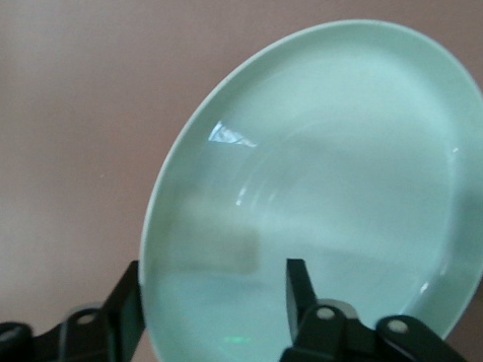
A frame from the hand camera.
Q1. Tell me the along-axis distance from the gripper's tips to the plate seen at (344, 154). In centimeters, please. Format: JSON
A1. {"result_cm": 2.2}

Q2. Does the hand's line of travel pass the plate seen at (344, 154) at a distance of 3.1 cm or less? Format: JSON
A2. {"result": false}

